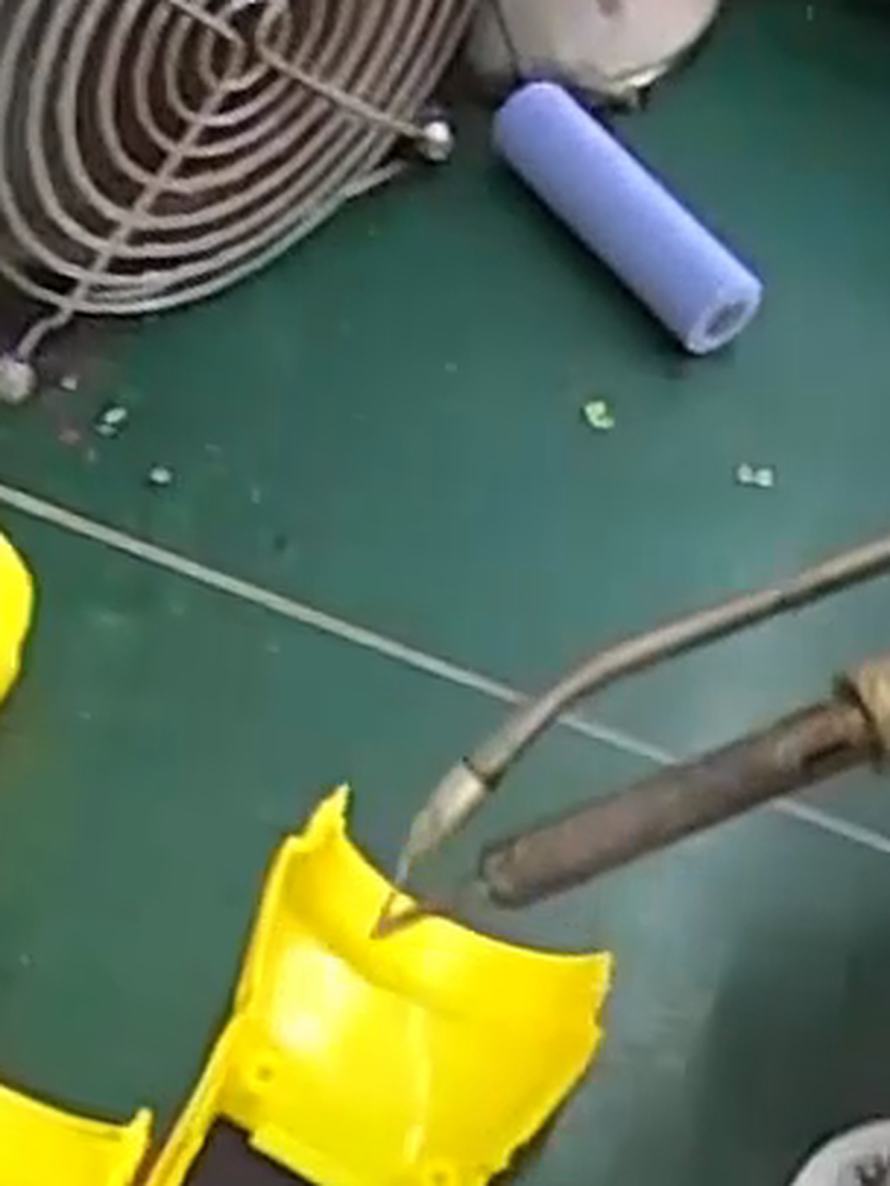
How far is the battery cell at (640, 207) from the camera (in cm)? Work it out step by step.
Edges: (505, 98), (740, 335)
True span ~ 6.6 cm
Apparent span = sqrt((740 - 505)**2 + (335 - 98)**2) = 334 px
Focal length ~ 1850 px
Distance = focal length * true span / apparent span = 1850 * 6.6 / 334 = 36.6 cm
